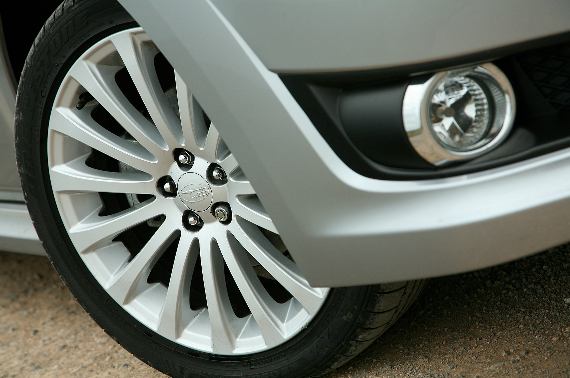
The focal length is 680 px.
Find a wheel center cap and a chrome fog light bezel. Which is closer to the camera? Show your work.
Wheel center cap: at (195, 192), depth ≈ 99.4 cm
Chrome fog light bezel: at (424, 124), depth ≈ 77.7 cm
Compare the depths: 77.7 < 99.4
Answer: chrome fog light bezel
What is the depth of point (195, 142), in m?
0.96
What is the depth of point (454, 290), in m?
1.19
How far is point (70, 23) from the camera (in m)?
1.02
